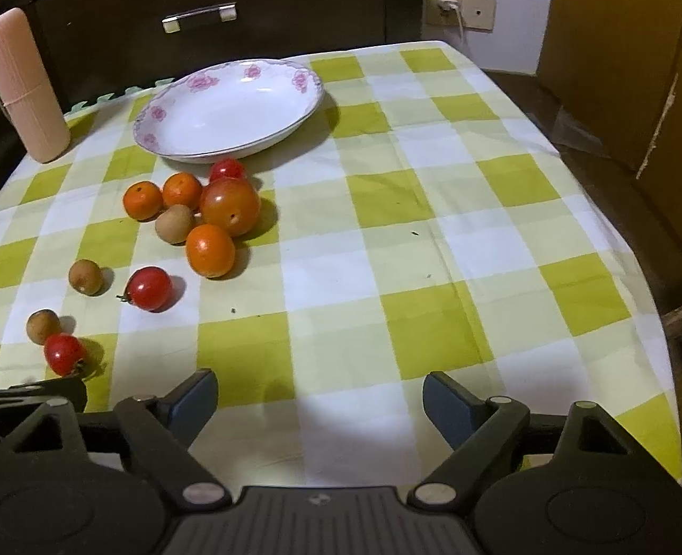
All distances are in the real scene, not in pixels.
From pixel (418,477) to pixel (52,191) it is 40.1 centimeters.
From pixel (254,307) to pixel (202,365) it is 4.8 centimeters.
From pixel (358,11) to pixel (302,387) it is 43.2 centimeters.
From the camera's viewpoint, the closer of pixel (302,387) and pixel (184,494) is pixel (184,494).
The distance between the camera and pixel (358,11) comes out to 40.3 centimeters.
